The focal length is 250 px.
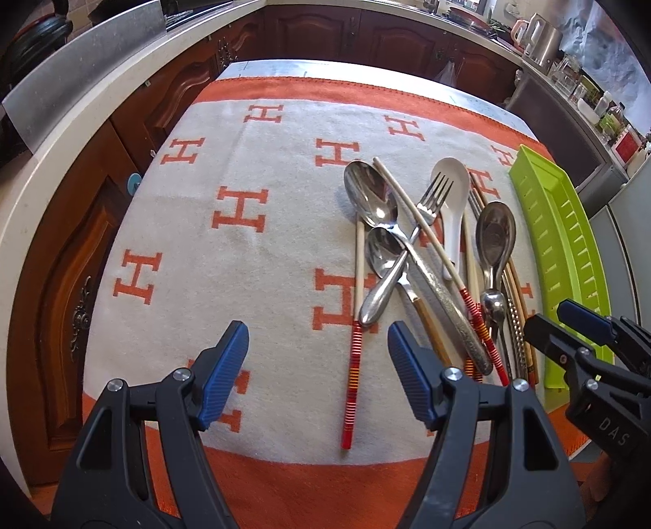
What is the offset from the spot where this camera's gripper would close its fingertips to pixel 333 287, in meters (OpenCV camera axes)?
(0.011, -0.012, 0.047)

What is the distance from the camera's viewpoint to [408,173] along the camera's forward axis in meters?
0.23

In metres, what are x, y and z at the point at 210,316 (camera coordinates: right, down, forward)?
(-0.076, 0.043, 0.163)

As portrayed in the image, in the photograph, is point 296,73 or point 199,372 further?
point 296,73

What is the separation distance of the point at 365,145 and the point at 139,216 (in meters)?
0.24

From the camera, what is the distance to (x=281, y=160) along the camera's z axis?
230mm

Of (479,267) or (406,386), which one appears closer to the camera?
(406,386)

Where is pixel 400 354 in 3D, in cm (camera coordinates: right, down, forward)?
(3.5, 4.3, 9.8)

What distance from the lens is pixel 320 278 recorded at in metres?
0.18

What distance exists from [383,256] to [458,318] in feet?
0.25

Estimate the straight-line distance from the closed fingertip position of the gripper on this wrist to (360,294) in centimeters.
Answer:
5.3

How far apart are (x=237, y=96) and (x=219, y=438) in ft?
1.27

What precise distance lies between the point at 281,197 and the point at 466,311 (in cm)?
18.3

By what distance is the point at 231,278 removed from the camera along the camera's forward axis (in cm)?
17.6

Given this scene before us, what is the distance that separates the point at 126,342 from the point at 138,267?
0.213ft

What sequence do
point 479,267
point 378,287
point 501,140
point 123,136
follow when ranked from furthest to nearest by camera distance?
point 501,140 → point 123,136 → point 479,267 → point 378,287

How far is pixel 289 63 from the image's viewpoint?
357 mm

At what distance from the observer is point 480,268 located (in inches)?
7.62

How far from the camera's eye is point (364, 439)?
131 mm

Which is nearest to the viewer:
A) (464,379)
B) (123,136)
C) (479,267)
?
(464,379)

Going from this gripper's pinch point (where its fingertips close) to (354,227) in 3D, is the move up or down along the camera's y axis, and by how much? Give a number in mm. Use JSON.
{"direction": "up", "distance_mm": 58}

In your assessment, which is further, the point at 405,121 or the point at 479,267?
the point at 405,121

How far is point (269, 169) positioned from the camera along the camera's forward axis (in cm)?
22.5

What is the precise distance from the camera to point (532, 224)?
0.21 metres

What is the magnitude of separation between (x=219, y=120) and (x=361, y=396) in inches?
12.68

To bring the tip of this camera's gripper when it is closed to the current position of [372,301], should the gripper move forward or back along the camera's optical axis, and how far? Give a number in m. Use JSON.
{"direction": "forward", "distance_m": 0.038}

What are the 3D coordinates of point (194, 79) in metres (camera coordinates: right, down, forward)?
(-0.258, -0.367, 0.376)
